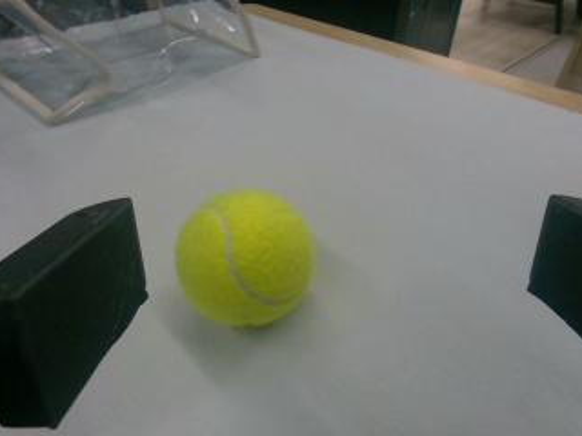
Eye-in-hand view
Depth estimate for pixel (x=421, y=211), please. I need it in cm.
26.9
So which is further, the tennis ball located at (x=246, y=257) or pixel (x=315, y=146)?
pixel (x=315, y=146)
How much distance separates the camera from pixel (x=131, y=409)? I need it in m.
0.176
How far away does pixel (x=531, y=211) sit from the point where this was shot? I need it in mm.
266
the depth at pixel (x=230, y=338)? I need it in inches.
7.9
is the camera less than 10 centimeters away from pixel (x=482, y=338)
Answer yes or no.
no
